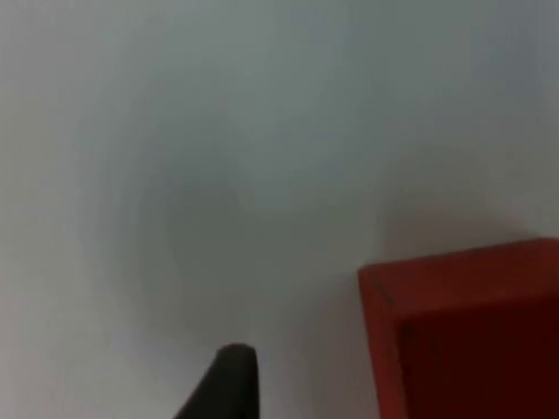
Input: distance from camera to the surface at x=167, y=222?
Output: about 165 millimetres
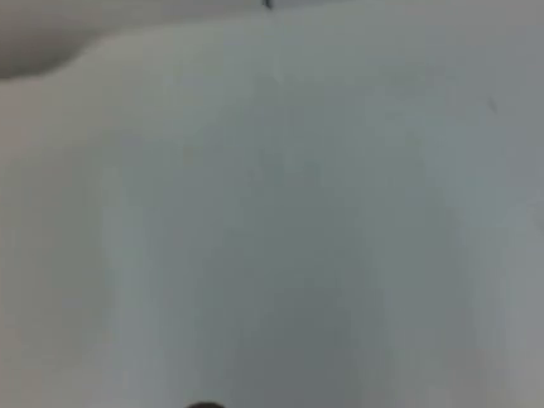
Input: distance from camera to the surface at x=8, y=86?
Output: about 538 millimetres
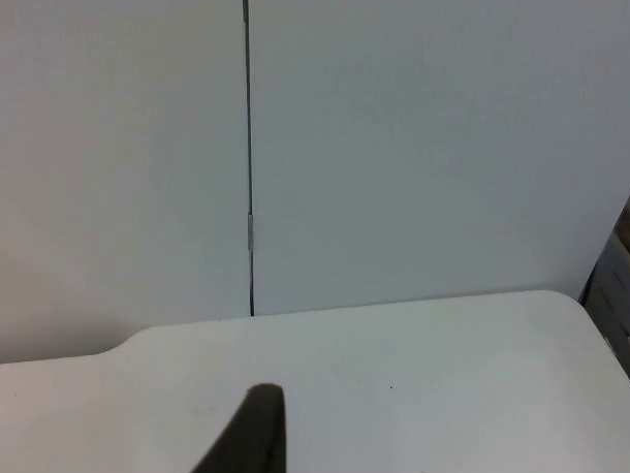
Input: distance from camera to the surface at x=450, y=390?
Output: about 650 millimetres
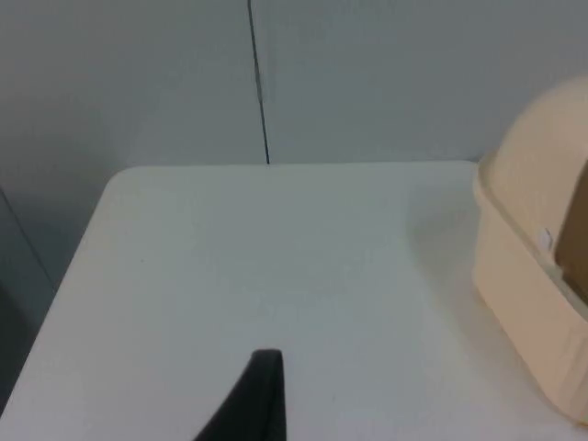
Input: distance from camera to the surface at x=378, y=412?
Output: about 482 millimetres
